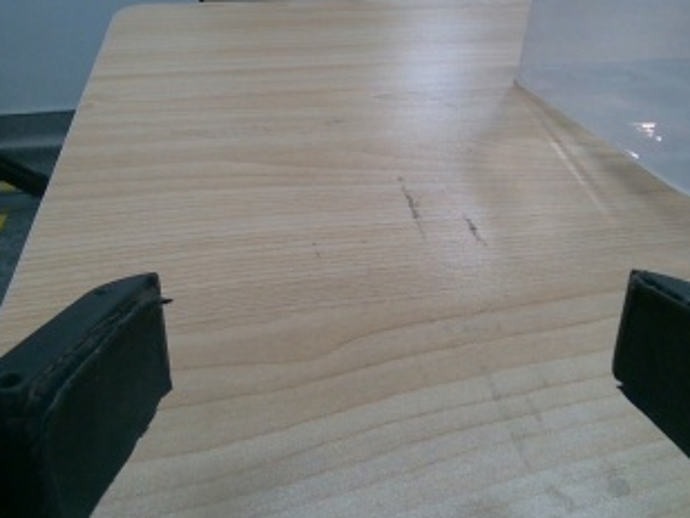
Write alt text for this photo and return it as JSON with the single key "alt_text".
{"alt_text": "View between two black gripper fingers over a scuffed, light wood-grain tabletop, with a translucent plastic object at the upper right."}

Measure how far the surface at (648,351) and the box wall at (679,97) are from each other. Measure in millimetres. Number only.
238

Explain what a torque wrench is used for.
A torque wrench is used to tighten a bolt or nut to a specific torque.

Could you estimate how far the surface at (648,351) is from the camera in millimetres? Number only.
91

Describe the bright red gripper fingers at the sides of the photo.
The gripper fingers are black rather than red, with a worn-looking surface.

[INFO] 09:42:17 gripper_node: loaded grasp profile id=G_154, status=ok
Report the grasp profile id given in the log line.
The grasp profile id is G_154.

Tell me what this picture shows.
Two black gripper fingers reach over a light wood-grain tabletop with a few dark scuff marks, and part of a translucent plastic object stands at the upper right.

